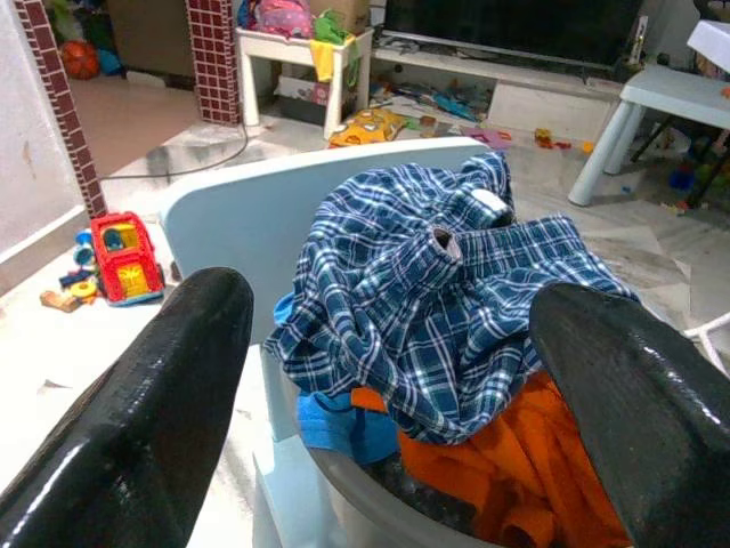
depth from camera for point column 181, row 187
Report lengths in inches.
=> 15 in
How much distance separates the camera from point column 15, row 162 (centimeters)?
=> 106 cm
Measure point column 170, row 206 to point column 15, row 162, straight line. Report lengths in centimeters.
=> 96 cm
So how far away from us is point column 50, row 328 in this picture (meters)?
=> 1.04 m
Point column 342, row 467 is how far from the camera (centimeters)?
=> 26 cm
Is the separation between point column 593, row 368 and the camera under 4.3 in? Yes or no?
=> yes
